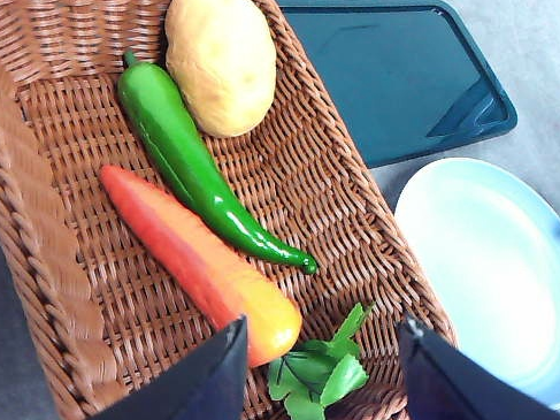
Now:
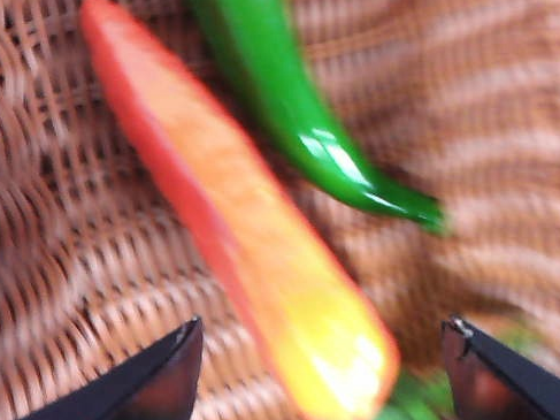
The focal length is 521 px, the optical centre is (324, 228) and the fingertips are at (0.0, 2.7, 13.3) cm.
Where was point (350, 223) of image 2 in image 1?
[266, 273]
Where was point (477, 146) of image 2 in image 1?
[327, 219]
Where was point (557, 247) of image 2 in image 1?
[381, 255]
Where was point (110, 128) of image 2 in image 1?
[118, 236]
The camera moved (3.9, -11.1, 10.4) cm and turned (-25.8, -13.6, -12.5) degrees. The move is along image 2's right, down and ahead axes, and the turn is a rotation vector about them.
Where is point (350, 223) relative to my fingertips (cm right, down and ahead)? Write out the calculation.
Same point in image 1: (266, 273)
Lens distortion: small
Without the rotation = (266, 273) rotated by (25.8, 13.6, 12.5) degrees = (410, 29)
Parallax in y = 29 - 223 = -194 px
Pixels from centre = 29 - 228 = -199 px
Depth = (focal length * move down - pixels from centre * move ahead) / parallax = (521 * (-11.1) - (-199) * 10.4) / (-194) = (-5783.1 - (-2069.6)) / (-194) = -3713.5 / (-194) = 19.1 cm
Right of the camera = (x - centre x) * depth / focal length = (350 - 324) * 19.1 / 521 = 1.0 cm
Down from the camera = (y - centre y) * depth / focal length = (223 - 228) * 19.1 / 521 = -0.2 cm
From the fingertips = (right, down, depth) - fingertips = (1.0, -0.2, 19.1) - (0.0, 2.7, 13.3) = (1.0, -2.9, 5.8) cm
Would the fingertips close on that exact spot? no
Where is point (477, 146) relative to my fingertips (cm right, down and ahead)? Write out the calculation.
Same point in image 1: (327, 219)
Lens distortion: small
Without the rotation = (327, 219) rotated by (25.8, 13.6, 12.5) degrees = (494, -23)
Parallax in y = -23 - 146 = -169 px
Pixels from centre = -23 - 228 = -251 px
Depth = (focal length * move down - pixels from centre * move ahead) / parallax = (521 * (-11.1) - (-251) * 10.4) / (-169) = (-5783.1 - (-2610.4)) / (-169) = -3172.7 / (-169) = 18.8 cm
Right of the camera = (x - centre x) * depth / focal length = (477 - 324) * 18.8 / 521 = 5.5 cm
Down from the camera = (y - centre y) * depth / focal length = (146 - 228) * 18.8 / 521 = -3.0 cm
From the fingertips = (right, down, depth) - fingertips = (5.5, -3.0, 18.8) - (0.0, 2.7, 13.3) = (5.5, -5.7, 5.5) cm
Would the fingertips close on that exact spot? no
